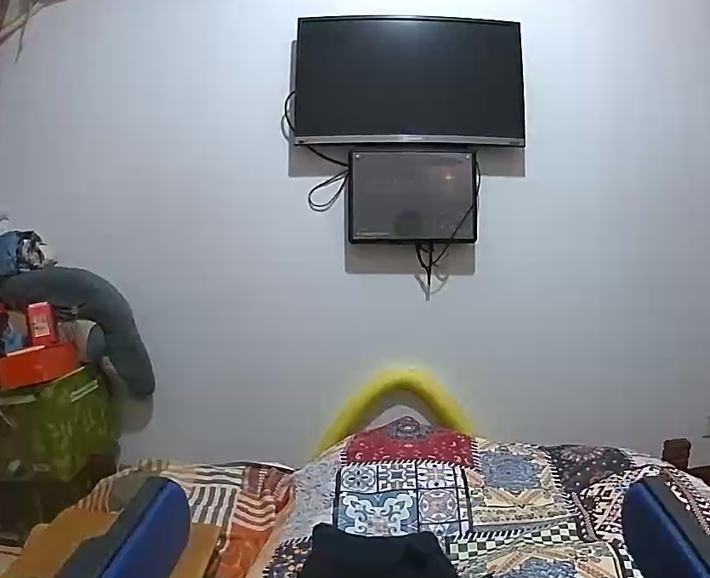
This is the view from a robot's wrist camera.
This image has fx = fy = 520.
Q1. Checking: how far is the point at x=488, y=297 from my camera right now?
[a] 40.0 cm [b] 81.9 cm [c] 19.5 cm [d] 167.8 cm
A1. [d] 167.8 cm

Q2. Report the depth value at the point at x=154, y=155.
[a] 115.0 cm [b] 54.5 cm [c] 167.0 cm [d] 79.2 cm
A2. [c] 167.0 cm

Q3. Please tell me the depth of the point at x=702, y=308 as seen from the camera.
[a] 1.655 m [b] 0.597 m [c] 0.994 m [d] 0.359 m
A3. [a] 1.655 m

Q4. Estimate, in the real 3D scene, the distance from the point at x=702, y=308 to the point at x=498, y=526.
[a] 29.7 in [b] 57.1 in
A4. [b] 57.1 in

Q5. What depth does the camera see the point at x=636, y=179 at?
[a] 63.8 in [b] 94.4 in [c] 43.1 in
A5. [a] 63.8 in

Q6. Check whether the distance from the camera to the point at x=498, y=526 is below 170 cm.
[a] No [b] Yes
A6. [b] Yes

